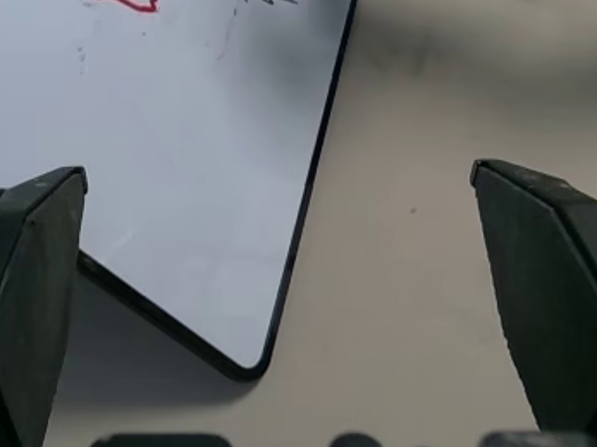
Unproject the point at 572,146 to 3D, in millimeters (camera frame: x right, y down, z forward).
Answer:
(143, -41, 371)

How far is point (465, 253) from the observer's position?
31.3 cm

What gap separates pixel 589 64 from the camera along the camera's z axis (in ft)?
1.378

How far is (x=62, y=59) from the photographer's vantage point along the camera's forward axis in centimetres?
24.2

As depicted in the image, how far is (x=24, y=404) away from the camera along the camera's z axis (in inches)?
3.49

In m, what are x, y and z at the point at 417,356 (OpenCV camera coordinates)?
(0.045, 0.051, 0.276)

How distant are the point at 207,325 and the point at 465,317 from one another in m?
0.107

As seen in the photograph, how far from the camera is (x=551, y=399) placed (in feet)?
0.319

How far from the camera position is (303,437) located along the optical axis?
247mm

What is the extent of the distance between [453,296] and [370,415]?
0.068 m

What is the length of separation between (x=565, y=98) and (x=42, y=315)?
363mm

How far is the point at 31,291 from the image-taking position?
9.4 centimetres

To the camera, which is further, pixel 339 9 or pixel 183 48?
pixel 339 9

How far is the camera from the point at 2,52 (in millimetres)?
224

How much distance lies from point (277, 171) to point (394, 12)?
174 mm

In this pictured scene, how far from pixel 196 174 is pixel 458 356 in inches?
4.93

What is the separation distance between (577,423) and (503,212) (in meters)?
0.034

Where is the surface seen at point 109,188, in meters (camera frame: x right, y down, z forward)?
(-0.068, -0.013, 0.241)

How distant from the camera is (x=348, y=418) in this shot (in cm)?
25.5

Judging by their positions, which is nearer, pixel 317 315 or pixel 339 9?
pixel 317 315

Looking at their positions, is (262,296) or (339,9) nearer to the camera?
(262,296)
